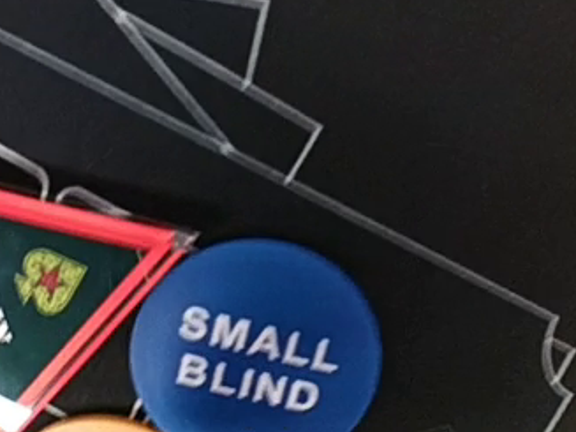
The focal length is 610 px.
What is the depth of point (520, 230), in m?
0.117
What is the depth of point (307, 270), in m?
0.113
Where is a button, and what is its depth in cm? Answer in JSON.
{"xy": [254, 341], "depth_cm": 11.2}
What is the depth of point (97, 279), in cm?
11.2
